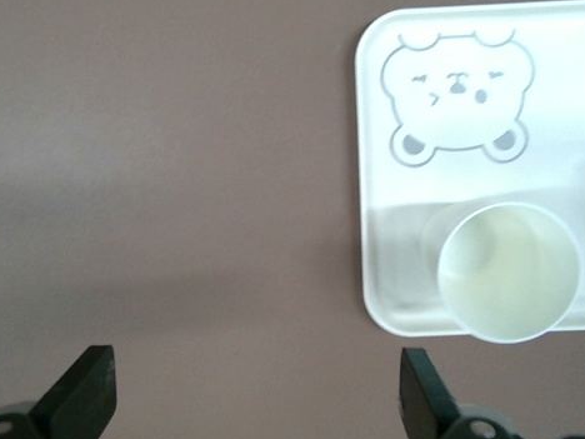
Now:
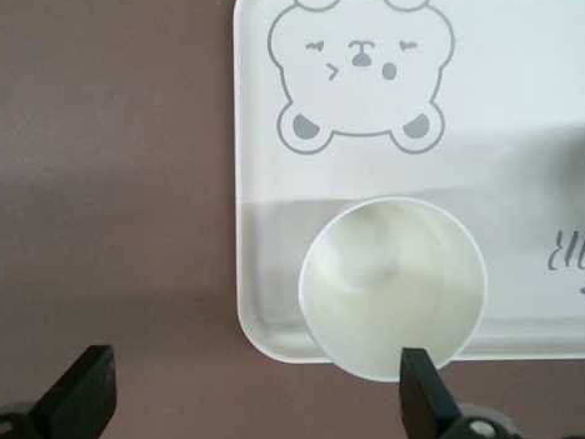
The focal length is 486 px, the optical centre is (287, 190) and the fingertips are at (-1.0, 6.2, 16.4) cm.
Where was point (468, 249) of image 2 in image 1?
[566, 241]
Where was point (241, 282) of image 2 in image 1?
[367, 273]
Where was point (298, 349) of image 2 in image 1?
[417, 325]
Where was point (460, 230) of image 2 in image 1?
[560, 227]
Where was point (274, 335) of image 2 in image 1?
[391, 314]
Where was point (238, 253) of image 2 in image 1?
[363, 249]
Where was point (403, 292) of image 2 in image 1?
[501, 277]
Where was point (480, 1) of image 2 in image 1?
[556, 35]
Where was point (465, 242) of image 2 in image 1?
[564, 235]
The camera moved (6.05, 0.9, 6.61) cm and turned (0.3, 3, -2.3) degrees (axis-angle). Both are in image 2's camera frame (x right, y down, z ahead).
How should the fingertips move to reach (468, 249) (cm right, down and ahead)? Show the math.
Match in image 1: (566, 241)
Lens distortion: small
With the camera's turn undone = (566, 241) rotated by (-0.3, -3, 2.3) degrees = (531, 252)
Shift in x = 531 - 468 = 63 px
Pixels from centre = 531 - 287 = 244 px
Depth = (focal length × move right - pixels from centre × move ahead) / shift = (486 × 6.05 - 244 × 6.61) / 63 = (2940.3 - 1612.84) / 63 = 1327.46 / 63 = 21.1 cm
Right of the camera = (x - centre x) × depth / focal length = (468 - 287) × 21.1 / 486 = 7.9 cm
Down from the camera = (y - centre y) × depth / focal length = (249 - 190) × 21.1 / 486 = 2.6 cm
Offset = (right, down, depth) - fingertips = (7.9, 2.6, 21.1) - (-1.0, 6.2, 16.4) = (8.9, -3.6, 4.7) cm
Between the fingers? no
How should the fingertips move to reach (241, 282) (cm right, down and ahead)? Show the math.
Match in image 1: (367, 273)
Lens distortion: small
With the camera's turn undone = (367, 273) rotated by (-0.3, -3, 2.3) degrees = (338, 278)
Shift in x = 338 - 241 = 97 px
Pixels from centre = 338 - 287 = 51 px
Depth = (focal length × move right - pixels from centre × move ahead) / shift = (486 × 6.05 - 51 × 6.61) / 97 = (2940.3 - 337.11) / 97 = 2603.19 / 97 = 26.8 cm
Right of the camera = (x - centre x) × depth / focal length = (241 - 287) × 26.8 / 486 = -2.5 cm
Down from the camera = (y - centre y) × depth / focal length = (282 - 190) × 26.8 / 486 = 5.1 cm
Offset = (right, down, depth) - fingertips = (-2.5, 5.1, 26.8) - (-1.0, 6.2, 16.4) = (-1.5, -1.1, 10.4) cm
Between the fingers? no
